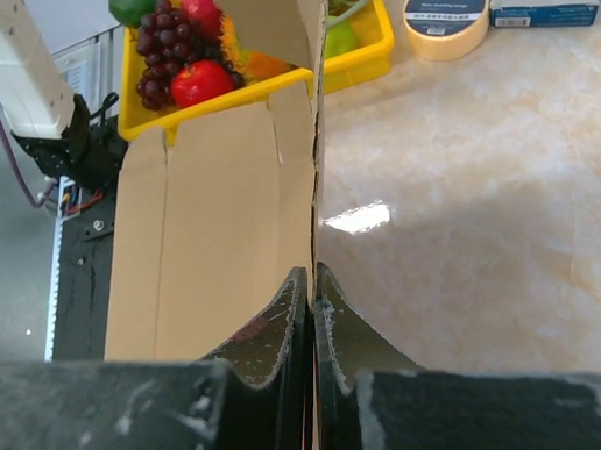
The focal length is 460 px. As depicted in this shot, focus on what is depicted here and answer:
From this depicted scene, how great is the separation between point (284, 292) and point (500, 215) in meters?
0.40

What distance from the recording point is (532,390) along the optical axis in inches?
1.28

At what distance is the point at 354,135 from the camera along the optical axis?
554 mm

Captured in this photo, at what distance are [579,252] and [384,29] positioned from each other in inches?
12.57

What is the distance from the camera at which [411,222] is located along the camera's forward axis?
0.49 meters

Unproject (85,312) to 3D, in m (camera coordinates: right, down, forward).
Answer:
(-0.266, 0.108, 0.580)

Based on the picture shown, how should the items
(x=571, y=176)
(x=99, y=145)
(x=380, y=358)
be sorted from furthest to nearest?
1. (x=99, y=145)
2. (x=571, y=176)
3. (x=380, y=358)

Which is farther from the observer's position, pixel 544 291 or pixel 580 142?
pixel 580 142

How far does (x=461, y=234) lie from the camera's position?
46.3 centimetres

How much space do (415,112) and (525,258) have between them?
0.703 ft

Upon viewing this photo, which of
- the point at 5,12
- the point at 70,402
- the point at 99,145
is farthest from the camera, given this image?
the point at 99,145

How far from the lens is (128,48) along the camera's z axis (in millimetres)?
668

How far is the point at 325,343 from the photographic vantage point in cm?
8.7

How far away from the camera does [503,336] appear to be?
0.41m

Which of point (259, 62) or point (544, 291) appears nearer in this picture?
point (544, 291)

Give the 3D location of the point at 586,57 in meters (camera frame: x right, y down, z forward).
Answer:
(0.321, -0.189, 0.488)

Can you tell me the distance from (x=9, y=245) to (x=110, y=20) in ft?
1.34

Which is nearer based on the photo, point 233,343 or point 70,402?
point 70,402

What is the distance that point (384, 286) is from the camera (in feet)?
1.54

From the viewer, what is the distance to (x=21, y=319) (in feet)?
2.01

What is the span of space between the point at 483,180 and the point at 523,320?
0.493 ft

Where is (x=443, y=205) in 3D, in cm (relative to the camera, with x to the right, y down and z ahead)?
(15.3, -2.1, 48.1)

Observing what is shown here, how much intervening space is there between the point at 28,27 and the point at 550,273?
1.755ft
